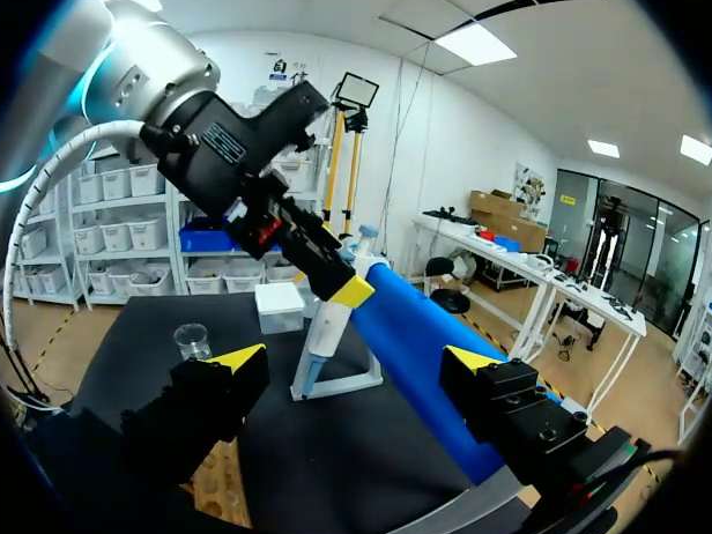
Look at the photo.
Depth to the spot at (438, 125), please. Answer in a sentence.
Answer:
From the look of it, the spot at (438, 125) is 2.46 m from the camera.
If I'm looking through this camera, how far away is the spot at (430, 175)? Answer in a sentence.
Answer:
The distance from the camera to the spot at (430, 175) is 2.67 m.
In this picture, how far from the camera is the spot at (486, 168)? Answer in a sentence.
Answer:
The spot at (486, 168) is at a depth of 2.96 m.
